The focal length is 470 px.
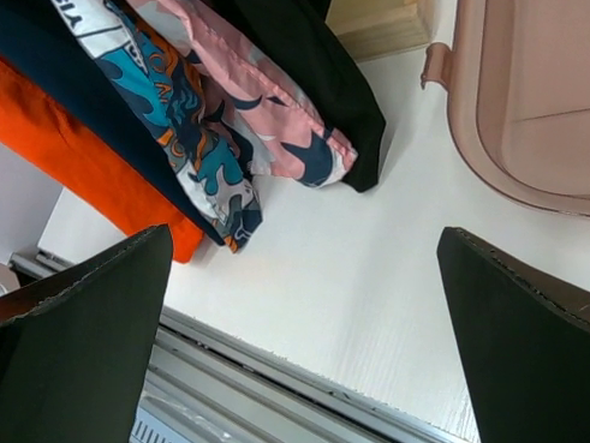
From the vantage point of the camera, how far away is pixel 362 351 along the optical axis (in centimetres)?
43.1

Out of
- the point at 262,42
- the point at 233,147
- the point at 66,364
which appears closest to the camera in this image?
the point at 66,364

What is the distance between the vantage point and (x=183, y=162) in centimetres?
41.9

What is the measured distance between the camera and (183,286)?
59.3 centimetres

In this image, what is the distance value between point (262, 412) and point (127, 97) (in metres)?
0.32

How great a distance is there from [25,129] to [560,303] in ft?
1.44

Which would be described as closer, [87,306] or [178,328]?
[87,306]

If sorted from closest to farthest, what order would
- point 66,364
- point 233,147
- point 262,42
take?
point 66,364 → point 262,42 → point 233,147

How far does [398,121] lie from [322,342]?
248 millimetres

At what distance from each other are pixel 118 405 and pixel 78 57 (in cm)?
36.6

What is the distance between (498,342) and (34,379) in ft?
0.31

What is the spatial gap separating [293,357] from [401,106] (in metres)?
0.29

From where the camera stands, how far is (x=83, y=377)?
0.310 feet

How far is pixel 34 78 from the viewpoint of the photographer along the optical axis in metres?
0.39

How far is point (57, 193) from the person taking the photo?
0.87m

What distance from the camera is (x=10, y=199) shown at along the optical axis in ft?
2.65

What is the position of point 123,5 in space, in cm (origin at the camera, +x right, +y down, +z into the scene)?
(-13.1, -16.5, 35.9)

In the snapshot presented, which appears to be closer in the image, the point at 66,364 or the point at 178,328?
the point at 66,364

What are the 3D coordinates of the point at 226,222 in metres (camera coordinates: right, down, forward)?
(-0.073, 0.001, 0.507)

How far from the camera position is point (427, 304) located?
41.4 cm

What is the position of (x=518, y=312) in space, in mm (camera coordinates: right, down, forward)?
(47, 19, 97)

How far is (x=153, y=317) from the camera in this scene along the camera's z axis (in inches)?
5.15

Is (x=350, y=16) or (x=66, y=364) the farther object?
(x=350, y=16)
